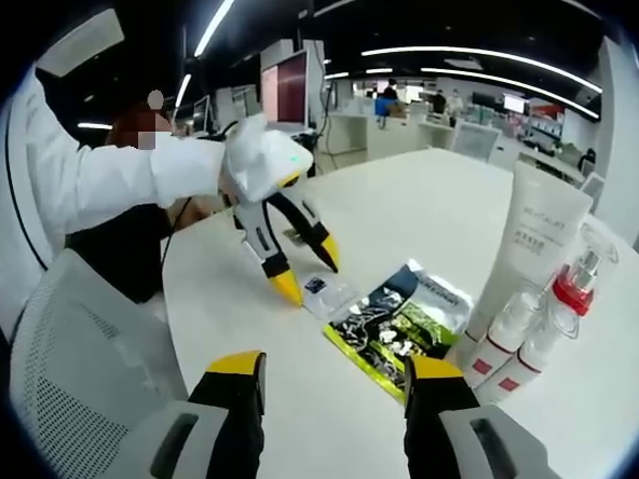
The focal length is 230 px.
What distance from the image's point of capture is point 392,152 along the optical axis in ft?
8.262

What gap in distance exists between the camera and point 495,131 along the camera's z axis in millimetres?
1218

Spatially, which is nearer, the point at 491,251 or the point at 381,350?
the point at 381,350

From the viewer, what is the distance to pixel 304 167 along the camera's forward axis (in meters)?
0.206

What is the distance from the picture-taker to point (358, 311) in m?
0.245

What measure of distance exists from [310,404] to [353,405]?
38mm

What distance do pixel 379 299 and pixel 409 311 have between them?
39 mm

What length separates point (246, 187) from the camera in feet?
0.669

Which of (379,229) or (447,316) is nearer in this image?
(447,316)

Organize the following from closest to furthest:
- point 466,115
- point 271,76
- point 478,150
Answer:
1. point 271,76
2. point 478,150
3. point 466,115

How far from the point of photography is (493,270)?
135 mm

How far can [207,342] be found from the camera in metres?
0.224

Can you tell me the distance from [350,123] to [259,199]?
3741mm

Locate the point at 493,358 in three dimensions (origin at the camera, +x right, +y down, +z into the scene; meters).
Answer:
(0.123, 0.083, 0.110)

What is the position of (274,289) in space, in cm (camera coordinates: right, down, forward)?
(-5.9, 6.5, 28.9)

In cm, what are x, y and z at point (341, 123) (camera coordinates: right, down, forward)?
(34.6, -191.6, 340.6)

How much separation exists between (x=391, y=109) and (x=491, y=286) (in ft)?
9.743

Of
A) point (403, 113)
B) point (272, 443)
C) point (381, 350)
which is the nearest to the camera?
point (272, 443)

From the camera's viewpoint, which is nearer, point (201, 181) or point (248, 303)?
point (201, 181)

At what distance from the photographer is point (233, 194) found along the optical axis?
0.229 m

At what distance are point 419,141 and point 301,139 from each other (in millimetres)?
2128

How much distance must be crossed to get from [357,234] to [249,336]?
23.3 centimetres

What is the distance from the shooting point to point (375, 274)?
0.967ft
